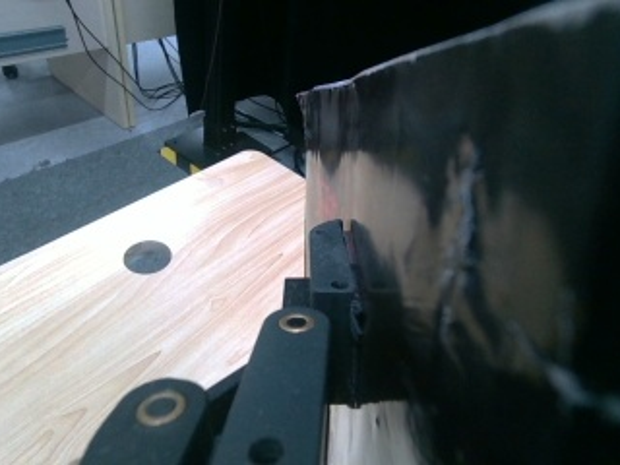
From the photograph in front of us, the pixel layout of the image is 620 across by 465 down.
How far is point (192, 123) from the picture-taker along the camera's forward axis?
5.794 ft

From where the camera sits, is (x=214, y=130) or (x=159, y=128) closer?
(x=214, y=130)

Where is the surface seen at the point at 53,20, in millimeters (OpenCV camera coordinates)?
(-781, -646, 1270)

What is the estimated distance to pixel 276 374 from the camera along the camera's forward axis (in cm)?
6.1

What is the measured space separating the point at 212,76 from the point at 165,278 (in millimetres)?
1142

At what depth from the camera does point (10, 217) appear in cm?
123.2

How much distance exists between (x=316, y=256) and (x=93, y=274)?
407 mm

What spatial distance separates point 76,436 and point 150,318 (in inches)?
4.56

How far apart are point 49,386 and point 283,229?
29.2cm

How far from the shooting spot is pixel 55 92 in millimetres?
1769

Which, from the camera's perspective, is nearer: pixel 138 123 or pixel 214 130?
pixel 214 130

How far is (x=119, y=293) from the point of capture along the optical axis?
1.384ft

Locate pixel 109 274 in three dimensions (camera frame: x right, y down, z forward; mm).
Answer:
(-209, 43, 437)

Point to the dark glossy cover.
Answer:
[520,252]

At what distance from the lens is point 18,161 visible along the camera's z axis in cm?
141.1

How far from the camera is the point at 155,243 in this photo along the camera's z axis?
0.478m

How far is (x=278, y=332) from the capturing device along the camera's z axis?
0.071 meters
